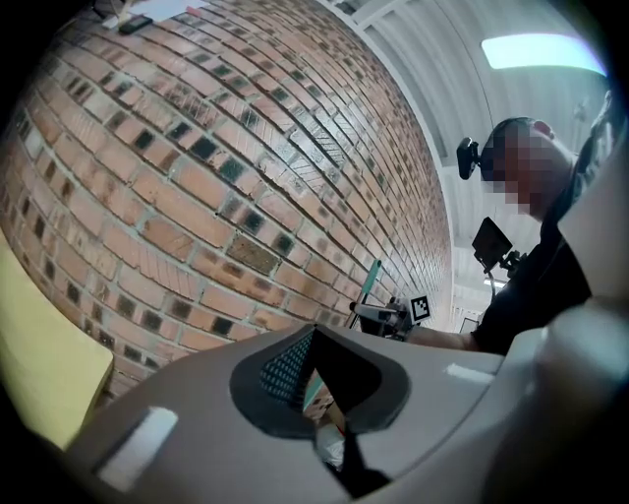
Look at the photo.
- How far is pixel (234, 259) from where the picture was taken?
[A] 29.4 centimeters
[B] 62.1 centimeters
[C] 131.1 centimeters
[D] 13.9 centimeters
- A
- depth of pixel (363, 179)
[A] 26.7 centimeters
[B] 47.8 centimeters
- B
- Report the point-to-point distance between pixel (274, 315) and pixel (322, 284).
[A] 27.4 centimeters
[B] 16.3 centimeters
[C] 45.9 centimeters
[D] 9.7 centimeters
- B
- What depth does the camera see pixel (322, 284) at?
[A] 43.7 centimeters
[B] 26.7 centimeters
- A
- I wonder if pixel (386, 190) is further away from the camera than pixel (298, 171).
[A] No
[B] Yes
- B
- Would you say pixel (218, 260) lies more than 20 centimeters from where the camera is?
[A] No
[B] Yes
- B
- Pixel (274, 315) closer than 85 centimeters to the lens?
[A] Yes
[B] No
- A
